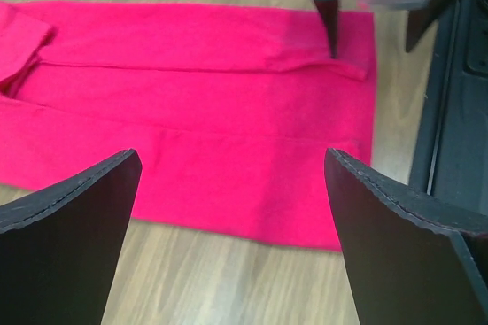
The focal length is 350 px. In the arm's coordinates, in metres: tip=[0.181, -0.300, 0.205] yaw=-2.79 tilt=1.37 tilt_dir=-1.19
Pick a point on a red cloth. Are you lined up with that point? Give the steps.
Red cloth: pixel (229, 98)
Where the gripper would land, going straight down: (272, 229)
Gap right in the image ~ -0.040 m
Gap up in the image ~ 0.138 m
Image right, in the arm's axes = (cos(yaw), sin(yaw)) = (cos(-2.79), sin(-2.79)) = (-0.939, -0.344)
Image up, in the arm's axes = (-sin(yaw), cos(yaw)) = (0.344, -0.939)
Move = gap right * image right + gap up * image up = -0.040 * (-0.939, -0.344) + 0.138 * (0.344, -0.939) = (0.085, -0.116) m
Goal = tip + move = (0.181, -0.300) + (0.085, -0.116) = (0.266, -0.416) m
Distance to move = sqrt(0.085**2 + (-0.116)**2) = 0.144 m
Lined up (within 0.02 m)? 0.144 >= 0.02, so no
